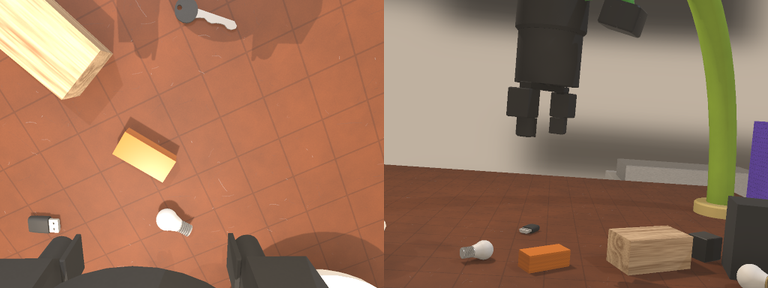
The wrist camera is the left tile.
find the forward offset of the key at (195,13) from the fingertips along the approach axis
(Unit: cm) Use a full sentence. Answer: Looking down the gripper's axis, the fingertips are behind the key at (195,13) by 13.4 centimeters.
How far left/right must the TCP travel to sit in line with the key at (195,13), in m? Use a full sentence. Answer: Laterally, the key at (195,13) lies away from the gripper tips by 0.023 meters right.
